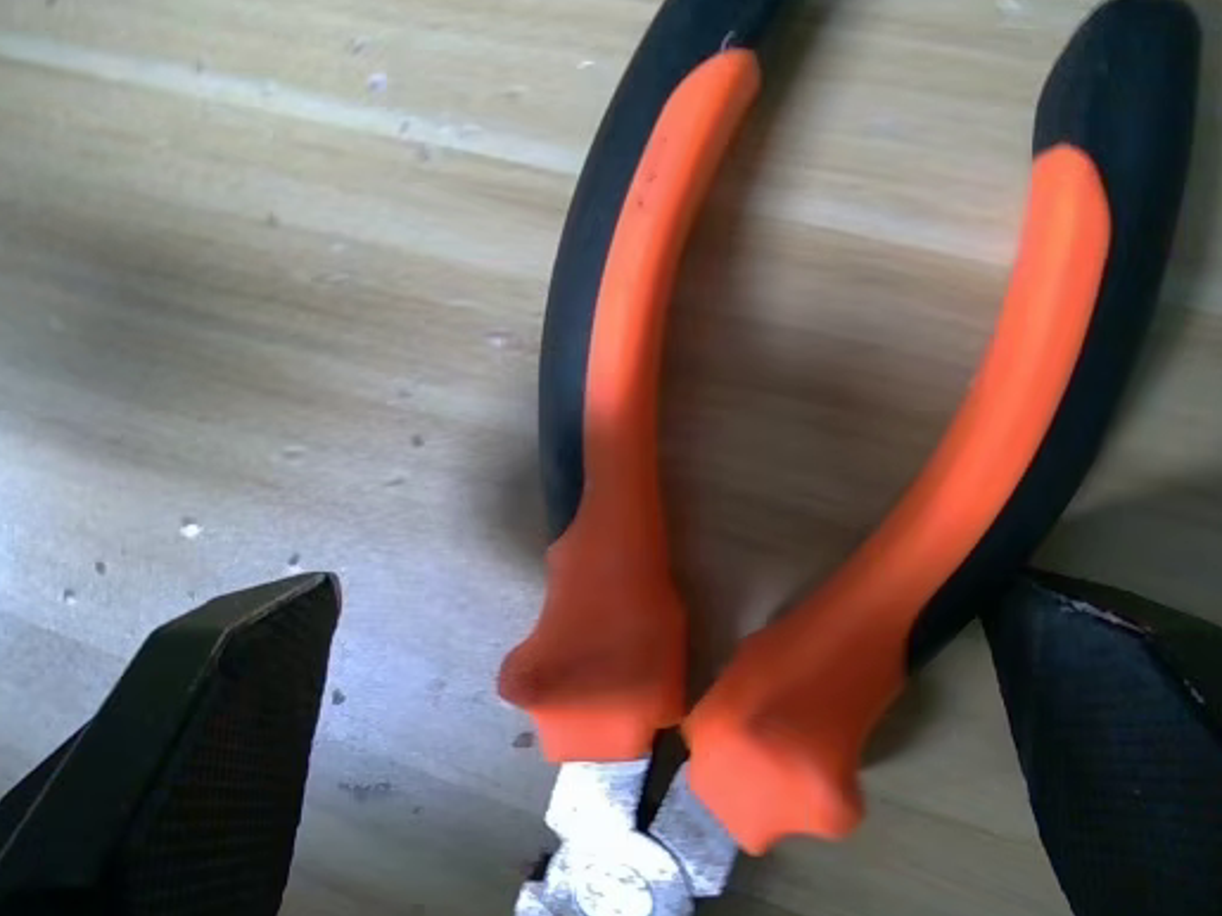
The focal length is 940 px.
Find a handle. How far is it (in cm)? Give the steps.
Position in the image: (779, 732)
Opposite edges: (746, 849), (1199, 39)
Apparent size = √((1199 - 746)² + (849 - 39)²) = 928 px
Actual size ≈ 9.0 cm
Distance = focal length · actual size / apparent size = 940 · 9.0 / 928 = 9.1 cm
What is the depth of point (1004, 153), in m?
0.098
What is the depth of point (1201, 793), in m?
0.066
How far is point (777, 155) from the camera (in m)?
0.104
